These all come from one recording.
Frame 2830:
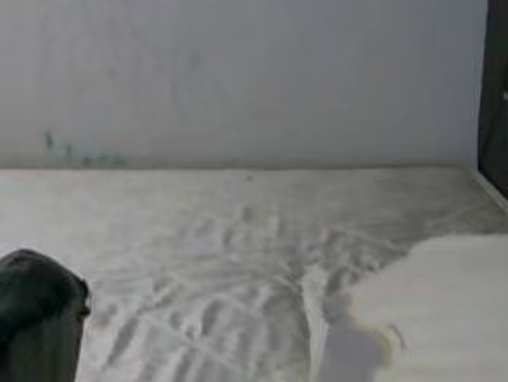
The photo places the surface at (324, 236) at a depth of 39.3 in.
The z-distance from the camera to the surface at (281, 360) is 26.0 in.
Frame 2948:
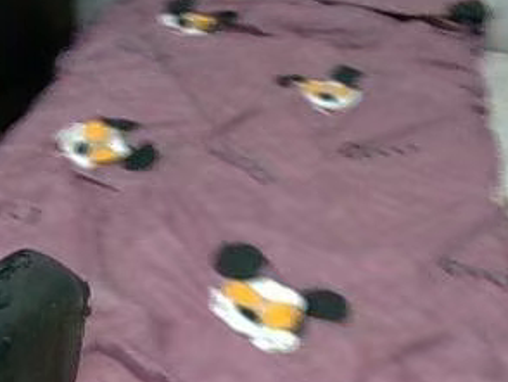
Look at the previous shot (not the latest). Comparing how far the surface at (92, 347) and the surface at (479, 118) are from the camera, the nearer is the surface at (92, 347).
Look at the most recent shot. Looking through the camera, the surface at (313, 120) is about 37.6 in away.
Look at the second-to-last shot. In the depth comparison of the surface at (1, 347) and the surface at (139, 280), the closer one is the surface at (1, 347).
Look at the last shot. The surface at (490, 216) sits 30.9 in from the camera.
